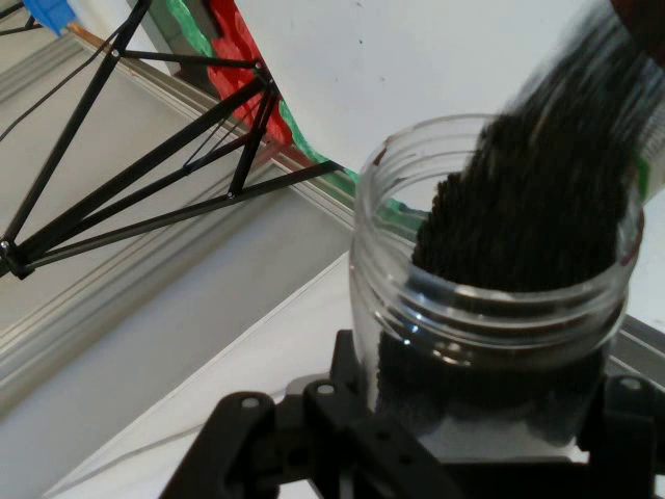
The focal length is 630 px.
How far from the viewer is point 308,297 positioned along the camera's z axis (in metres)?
0.948

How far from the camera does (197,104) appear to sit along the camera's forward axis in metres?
1.502

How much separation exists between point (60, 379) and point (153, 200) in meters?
0.394

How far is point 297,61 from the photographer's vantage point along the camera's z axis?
27.02 inches

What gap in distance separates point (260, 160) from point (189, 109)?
48.0 centimetres

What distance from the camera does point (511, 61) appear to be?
0.398 meters

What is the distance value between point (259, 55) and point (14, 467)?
0.694 m

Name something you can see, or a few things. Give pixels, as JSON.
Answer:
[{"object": "jar", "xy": [488, 312]}, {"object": "granules", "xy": [540, 197]}]

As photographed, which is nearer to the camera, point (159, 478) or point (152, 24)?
point (159, 478)

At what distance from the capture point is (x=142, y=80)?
1.792 m

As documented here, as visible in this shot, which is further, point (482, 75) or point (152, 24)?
point (152, 24)

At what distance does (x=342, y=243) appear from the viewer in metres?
1.010

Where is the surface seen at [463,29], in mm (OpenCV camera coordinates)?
(86, -145, 416)

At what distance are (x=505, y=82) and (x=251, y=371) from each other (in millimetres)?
591

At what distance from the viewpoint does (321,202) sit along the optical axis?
3.429ft

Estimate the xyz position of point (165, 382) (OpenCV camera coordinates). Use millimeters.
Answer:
(-245, 195, 928)

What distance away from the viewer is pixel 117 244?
114.3 cm

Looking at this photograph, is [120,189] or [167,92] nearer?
[120,189]
